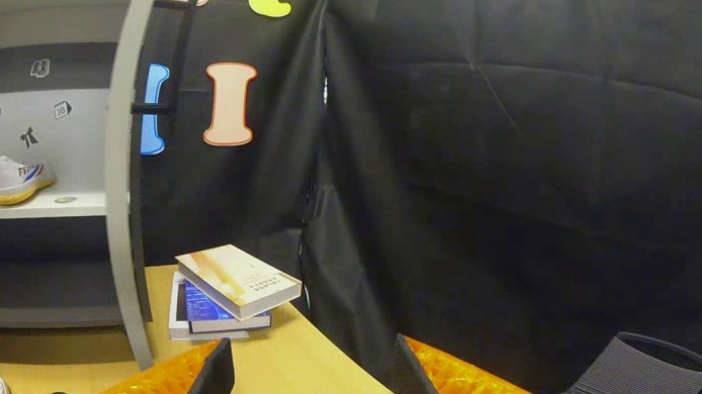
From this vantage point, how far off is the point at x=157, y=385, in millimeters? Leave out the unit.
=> 81
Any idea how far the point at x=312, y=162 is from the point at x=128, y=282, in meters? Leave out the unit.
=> 0.938
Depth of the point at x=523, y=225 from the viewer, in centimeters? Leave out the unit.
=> 62.3
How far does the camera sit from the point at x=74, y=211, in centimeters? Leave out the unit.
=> 31.1
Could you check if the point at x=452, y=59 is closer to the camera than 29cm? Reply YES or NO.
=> NO
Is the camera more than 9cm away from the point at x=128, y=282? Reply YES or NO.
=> YES
